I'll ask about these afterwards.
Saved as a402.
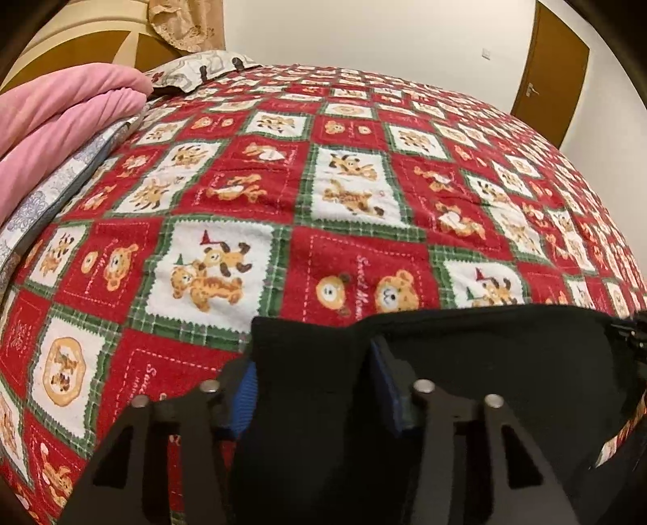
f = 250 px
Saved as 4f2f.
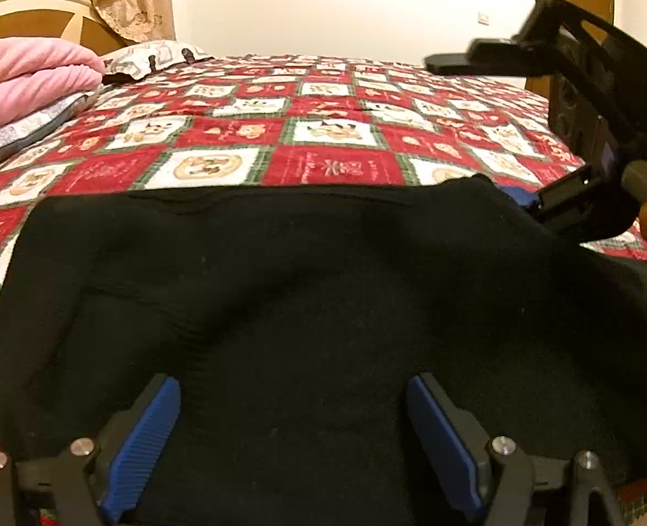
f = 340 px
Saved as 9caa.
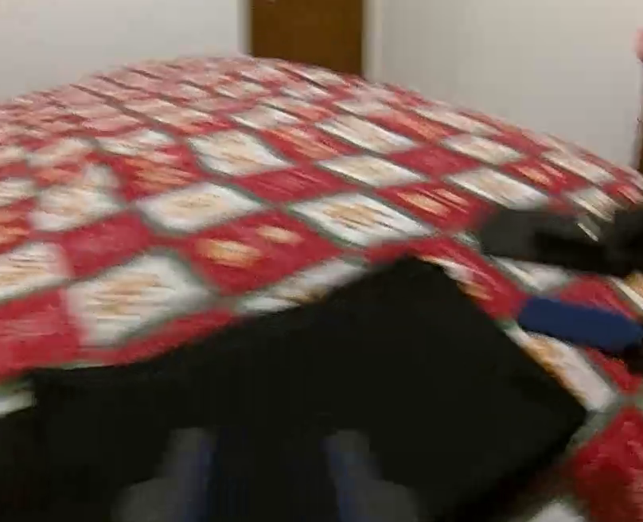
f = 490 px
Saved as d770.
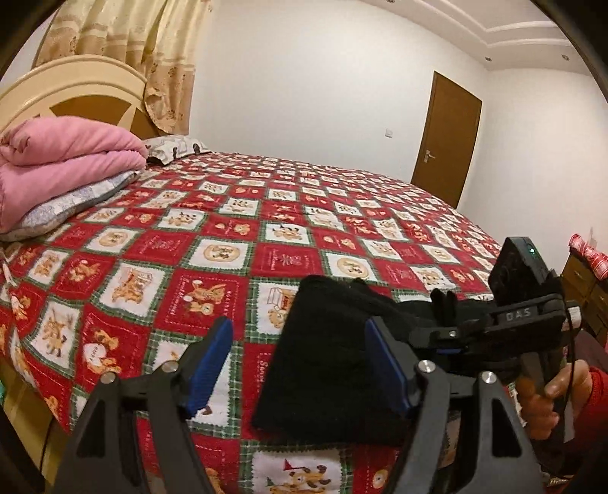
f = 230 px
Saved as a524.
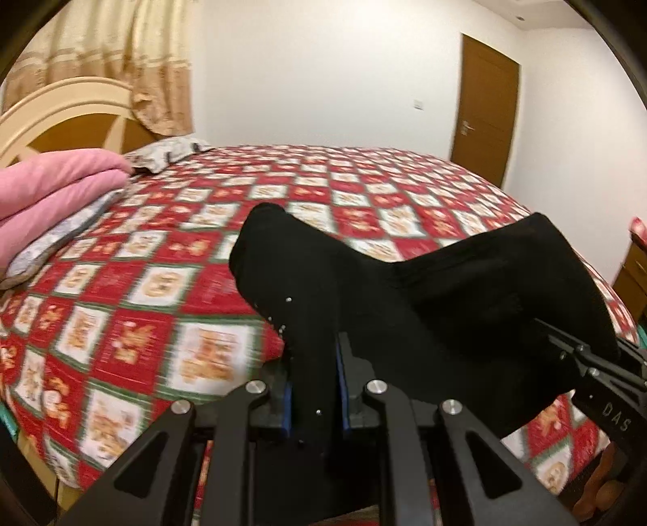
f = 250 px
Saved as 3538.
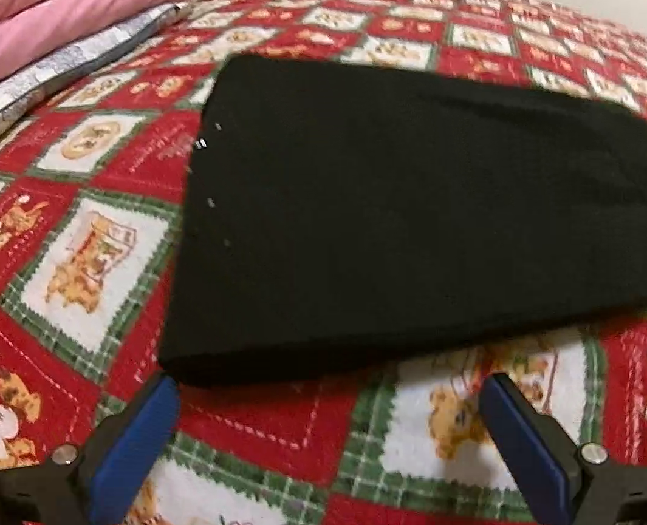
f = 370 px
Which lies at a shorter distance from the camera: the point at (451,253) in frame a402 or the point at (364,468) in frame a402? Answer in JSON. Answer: {"estimate": "point at (364,468) in frame a402"}
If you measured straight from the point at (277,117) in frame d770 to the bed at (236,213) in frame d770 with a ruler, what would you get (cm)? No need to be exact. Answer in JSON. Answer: {"estimate_cm": 206}
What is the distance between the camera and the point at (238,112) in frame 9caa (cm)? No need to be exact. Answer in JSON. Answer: {"estimate_cm": 76}
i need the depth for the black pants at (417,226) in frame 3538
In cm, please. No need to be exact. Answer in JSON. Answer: {"estimate_cm": 12}
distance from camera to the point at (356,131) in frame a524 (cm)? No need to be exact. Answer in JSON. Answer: {"estimate_cm": 202}
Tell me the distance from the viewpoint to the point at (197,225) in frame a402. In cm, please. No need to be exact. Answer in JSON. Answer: {"estimate_cm": 16}
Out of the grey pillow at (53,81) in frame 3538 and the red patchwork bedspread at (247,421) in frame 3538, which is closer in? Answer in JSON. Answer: {"estimate": "red patchwork bedspread"}
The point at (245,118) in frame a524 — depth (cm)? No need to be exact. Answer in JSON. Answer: {"estimate_cm": 187}
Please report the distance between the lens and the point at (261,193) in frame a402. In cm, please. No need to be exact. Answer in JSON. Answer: {"estimate_cm": 19}
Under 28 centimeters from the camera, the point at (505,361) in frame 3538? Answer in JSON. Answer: {"estimate": true}
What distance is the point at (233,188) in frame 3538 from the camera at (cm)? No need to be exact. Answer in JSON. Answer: {"estimate_cm": 13}
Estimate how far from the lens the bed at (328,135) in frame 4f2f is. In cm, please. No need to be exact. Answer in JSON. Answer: {"estimate_cm": 30}
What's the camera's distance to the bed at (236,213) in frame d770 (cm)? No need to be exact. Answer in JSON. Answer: {"estimate_cm": 45}
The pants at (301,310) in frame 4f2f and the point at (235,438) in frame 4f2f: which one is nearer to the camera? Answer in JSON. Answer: {"estimate": "point at (235,438) in frame 4f2f"}
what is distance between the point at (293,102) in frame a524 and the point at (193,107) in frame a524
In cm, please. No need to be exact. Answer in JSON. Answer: {"estimate_cm": 90}
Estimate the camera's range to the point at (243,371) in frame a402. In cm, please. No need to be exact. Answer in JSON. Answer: {"estimate_cm": 9}
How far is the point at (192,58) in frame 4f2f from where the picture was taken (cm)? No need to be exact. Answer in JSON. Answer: {"estimate_cm": 105}
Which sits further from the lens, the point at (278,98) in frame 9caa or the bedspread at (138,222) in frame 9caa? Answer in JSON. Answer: {"estimate": "point at (278,98) in frame 9caa"}
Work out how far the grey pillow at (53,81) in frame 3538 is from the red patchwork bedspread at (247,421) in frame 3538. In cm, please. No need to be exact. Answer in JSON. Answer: {"estimate_cm": 46}
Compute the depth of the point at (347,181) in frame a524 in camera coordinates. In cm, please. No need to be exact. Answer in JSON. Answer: {"estimate_cm": 69}
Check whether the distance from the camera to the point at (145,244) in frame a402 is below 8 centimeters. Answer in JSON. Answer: {"estimate": false}
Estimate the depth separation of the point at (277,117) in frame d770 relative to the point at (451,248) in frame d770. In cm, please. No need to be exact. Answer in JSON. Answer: {"estimate_cm": 149}
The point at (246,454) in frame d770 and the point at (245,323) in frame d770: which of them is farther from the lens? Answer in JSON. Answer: {"estimate": "point at (245,323) in frame d770"}
